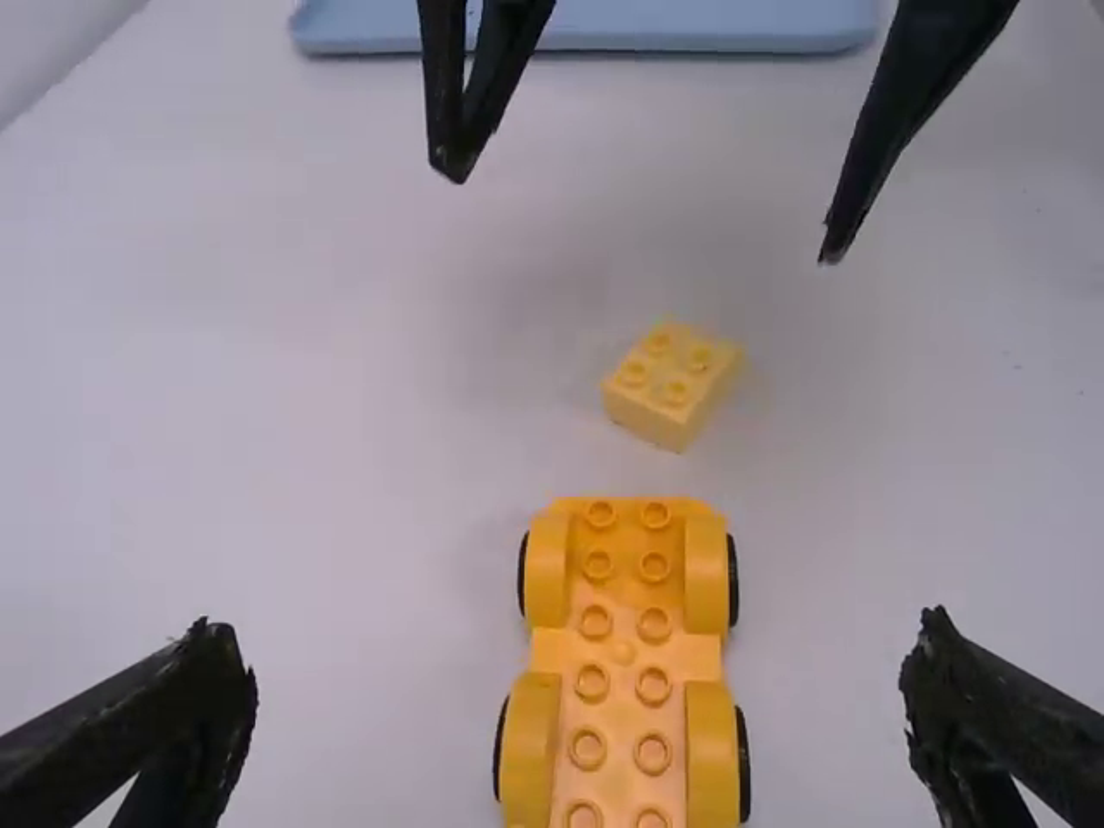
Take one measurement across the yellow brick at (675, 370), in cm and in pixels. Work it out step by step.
Physical size ≈ 4.3 cm
Opposite edges: (632, 432), (701, 333)
Size in the image = sqrt((701 - 632)^2 + (432 - 333)^2) = 121 px
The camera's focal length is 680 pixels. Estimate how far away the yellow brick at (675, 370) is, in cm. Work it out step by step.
Depth = focal length * physical size / size in the image = 680 * 4.3 / 121 = 24.2 cm
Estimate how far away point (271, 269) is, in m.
0.320
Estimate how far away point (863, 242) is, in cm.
28.9
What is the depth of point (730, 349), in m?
0.233
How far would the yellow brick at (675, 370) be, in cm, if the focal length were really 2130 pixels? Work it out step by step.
Depth = focal length * physical size / size in the image = 2130 * 4.3 / 121 = 75.7 cm
